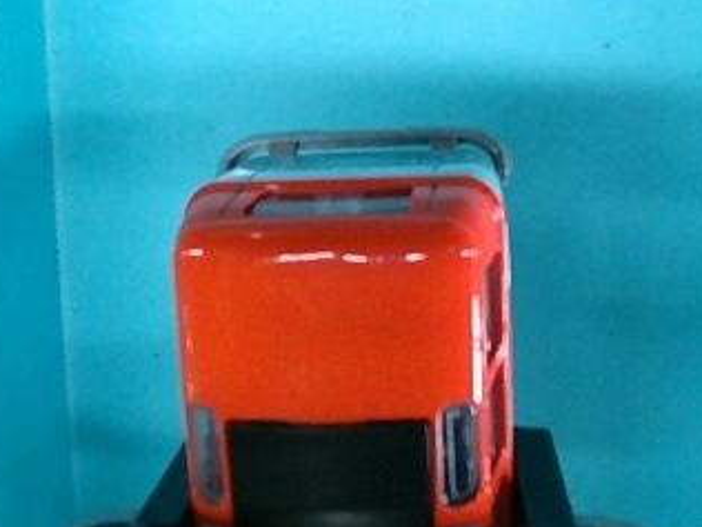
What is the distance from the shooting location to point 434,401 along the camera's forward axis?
0.371 feet

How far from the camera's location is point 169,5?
21.7 centimetres

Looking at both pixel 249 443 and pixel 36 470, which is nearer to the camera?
pixel 249 443

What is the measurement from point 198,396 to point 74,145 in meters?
0.13

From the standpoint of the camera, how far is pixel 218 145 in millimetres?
227

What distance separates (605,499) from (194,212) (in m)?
0.18

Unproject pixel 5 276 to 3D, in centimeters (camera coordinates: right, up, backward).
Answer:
(-8.2, -0.3, -21.5)

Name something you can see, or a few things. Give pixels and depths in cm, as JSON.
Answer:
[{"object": "bus", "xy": [341, 359], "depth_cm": 11.3}]

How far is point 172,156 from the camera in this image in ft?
0.75

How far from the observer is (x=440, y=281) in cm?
10.9

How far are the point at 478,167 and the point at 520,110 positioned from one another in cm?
9.7

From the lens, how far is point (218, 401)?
11.8 centimetres

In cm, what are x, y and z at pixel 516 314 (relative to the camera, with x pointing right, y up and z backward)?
(4.6, -1.4, -23.6)

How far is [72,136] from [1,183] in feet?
0.08

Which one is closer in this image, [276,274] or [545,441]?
[276,274]

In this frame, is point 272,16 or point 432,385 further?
point 272,16

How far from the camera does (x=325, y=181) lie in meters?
0.12

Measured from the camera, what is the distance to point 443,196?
11.6 cm
